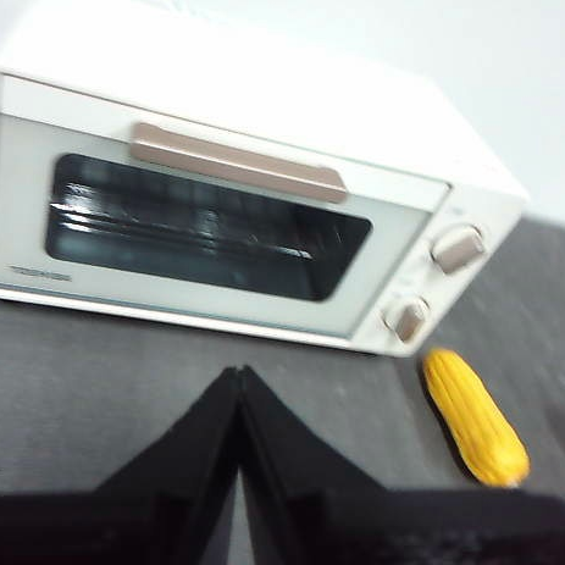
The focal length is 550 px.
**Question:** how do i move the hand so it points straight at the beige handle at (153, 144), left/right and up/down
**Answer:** Left by 4.9cm / up by 3.0cm

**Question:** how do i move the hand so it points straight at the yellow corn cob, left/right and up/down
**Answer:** Right by 19.4cm / down by 20.6cm

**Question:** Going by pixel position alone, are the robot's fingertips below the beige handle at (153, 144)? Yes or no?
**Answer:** Yes

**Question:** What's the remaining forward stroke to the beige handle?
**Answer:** 21.2cm

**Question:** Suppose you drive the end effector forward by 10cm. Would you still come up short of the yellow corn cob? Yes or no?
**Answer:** Yes

